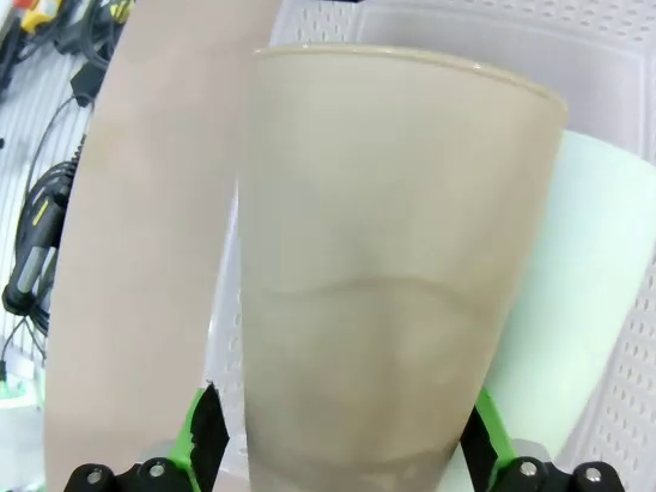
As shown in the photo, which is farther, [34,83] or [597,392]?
[34,83]

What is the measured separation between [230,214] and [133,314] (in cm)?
10.6

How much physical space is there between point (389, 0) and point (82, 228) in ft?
0.954

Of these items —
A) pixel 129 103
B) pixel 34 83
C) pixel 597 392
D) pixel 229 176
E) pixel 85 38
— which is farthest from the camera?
pixel 34 83

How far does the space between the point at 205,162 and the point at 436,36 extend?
0.575ft

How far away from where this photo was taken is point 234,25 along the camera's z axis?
29.7 cm

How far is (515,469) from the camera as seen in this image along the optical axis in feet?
0.285

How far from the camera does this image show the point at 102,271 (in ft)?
1.004

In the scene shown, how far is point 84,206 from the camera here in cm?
32.0

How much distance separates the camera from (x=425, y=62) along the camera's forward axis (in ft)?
0.227

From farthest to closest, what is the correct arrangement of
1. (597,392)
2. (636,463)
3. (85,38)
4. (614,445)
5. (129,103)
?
(85,38), (129,103), (597,392), (614,445), (636,463)

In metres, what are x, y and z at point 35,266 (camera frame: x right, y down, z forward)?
(-0.380, 0.021, 0.473)

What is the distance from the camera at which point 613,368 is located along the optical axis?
19.9cm

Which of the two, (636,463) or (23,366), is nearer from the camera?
(636,463)

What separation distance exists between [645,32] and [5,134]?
0.859 metres

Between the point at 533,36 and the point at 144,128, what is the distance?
285 mm

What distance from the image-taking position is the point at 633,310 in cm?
19.7

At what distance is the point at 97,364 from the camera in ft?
0.984

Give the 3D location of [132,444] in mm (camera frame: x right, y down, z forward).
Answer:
(-151, 149, 284)

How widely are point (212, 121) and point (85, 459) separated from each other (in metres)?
0.295

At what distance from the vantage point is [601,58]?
0.220 metres

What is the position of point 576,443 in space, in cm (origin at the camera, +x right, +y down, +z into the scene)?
(14.2, 11.2, 20.1)

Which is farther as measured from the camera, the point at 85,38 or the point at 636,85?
the point at 85,38
